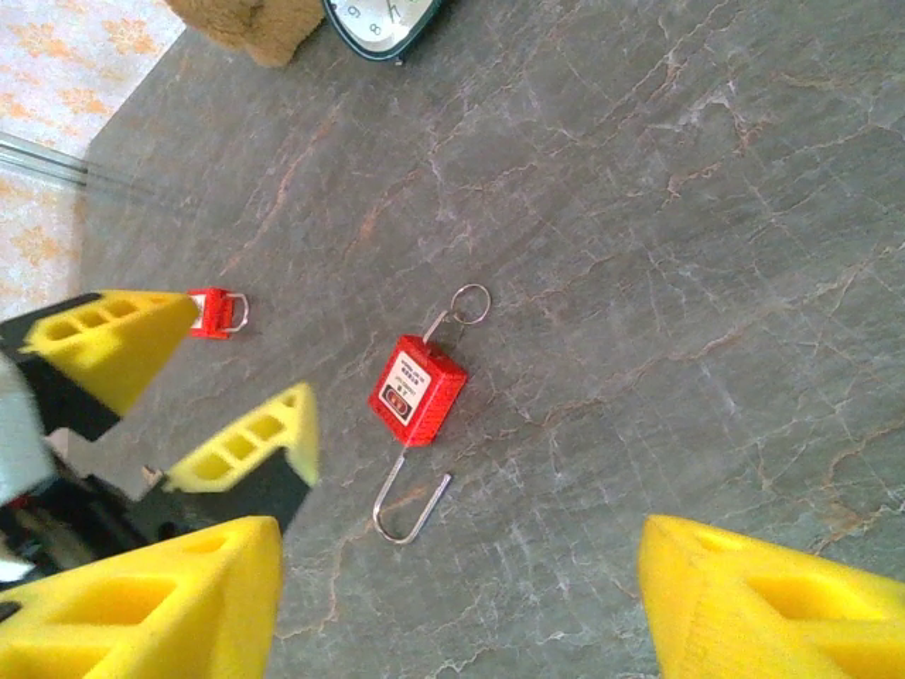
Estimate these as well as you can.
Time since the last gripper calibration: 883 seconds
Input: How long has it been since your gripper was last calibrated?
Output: 883 seconds
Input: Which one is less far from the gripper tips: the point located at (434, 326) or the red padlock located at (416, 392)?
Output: The red padlock
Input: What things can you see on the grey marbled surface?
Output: Two red padlocks, a clock, a brown fuzzy item
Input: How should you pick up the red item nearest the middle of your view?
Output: Grip it by its solid red body and keep the thin metal parts from snagging.
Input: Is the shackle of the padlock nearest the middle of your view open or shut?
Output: Open
